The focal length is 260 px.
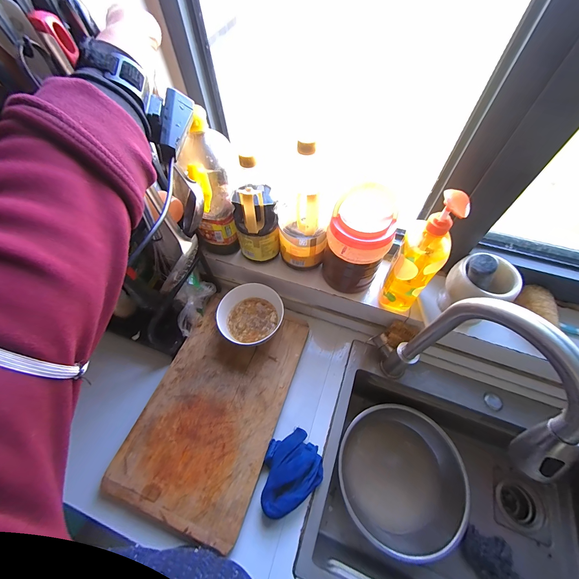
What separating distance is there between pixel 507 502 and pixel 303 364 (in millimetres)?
669

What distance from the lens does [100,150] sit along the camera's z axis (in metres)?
0.192

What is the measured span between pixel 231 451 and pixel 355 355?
346 mm

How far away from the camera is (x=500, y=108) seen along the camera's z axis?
35.8 cm

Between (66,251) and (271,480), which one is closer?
(66,251)

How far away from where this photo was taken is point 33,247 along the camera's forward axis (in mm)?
154

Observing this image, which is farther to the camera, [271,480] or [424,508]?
[424,508]

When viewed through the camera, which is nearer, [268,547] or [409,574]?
[268,547]

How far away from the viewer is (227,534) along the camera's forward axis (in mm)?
458

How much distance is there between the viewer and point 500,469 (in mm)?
681

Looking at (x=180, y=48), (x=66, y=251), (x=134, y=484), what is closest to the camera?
(x=66, y=251)

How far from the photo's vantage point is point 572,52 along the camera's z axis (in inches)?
11.52

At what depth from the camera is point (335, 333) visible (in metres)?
0.683

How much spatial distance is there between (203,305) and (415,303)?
19.88 inches

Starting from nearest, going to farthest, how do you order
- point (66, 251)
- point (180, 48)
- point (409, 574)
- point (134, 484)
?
point (66, 251) < point (180, 48) < point (134, 484) < point (409, 574)

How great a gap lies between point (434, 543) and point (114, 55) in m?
0.960

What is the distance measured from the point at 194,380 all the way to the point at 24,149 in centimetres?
52.1

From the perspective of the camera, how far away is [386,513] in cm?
63.6

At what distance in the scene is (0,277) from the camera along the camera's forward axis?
14.0cm

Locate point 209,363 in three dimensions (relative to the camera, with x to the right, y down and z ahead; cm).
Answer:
(-18.9, 17.5, 61.4)

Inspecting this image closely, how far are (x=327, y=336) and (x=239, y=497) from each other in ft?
1.260

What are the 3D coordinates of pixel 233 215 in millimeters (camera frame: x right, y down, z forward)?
(-120, -159, 559)

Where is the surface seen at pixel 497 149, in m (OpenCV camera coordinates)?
(0.312, -0.209, 0.392)
